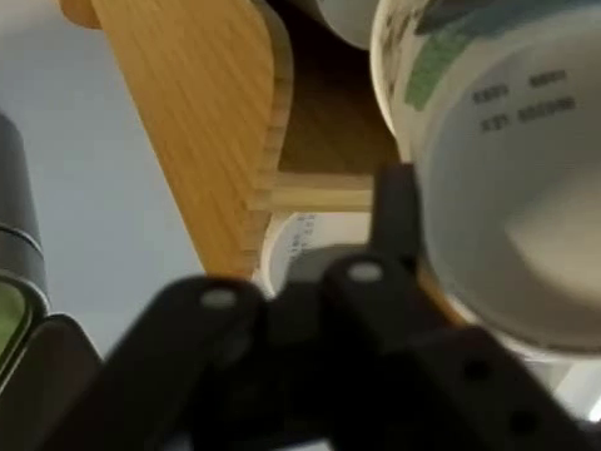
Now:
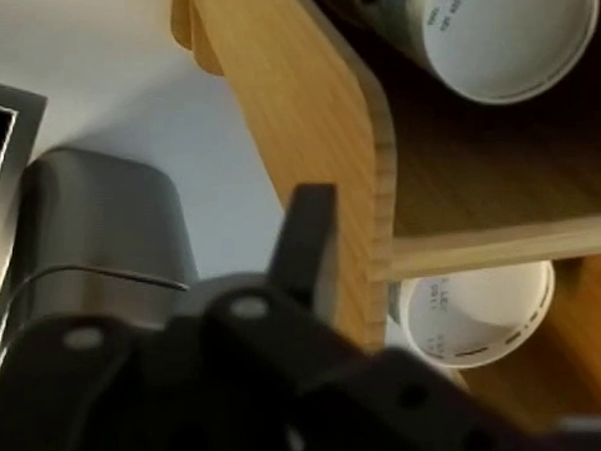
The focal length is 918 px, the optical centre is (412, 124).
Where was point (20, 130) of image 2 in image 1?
out of view
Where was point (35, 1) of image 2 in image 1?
out of view
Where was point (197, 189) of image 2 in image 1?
[43, 142]
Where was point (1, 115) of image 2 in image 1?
out of view
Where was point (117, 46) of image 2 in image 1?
out of view
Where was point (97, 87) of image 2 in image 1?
out of view
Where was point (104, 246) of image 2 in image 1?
out of view
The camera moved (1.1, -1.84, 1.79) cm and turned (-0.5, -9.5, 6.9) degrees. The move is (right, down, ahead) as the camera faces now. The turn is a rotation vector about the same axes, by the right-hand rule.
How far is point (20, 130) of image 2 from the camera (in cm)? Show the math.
Match in image 1: out of view, so can't triangulate
Depth by eye ≈ 68.0 cm
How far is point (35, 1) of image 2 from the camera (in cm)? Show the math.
Match in image 1: out of view, so can't triangulate
Depth by eye ≈ 64.8 cm
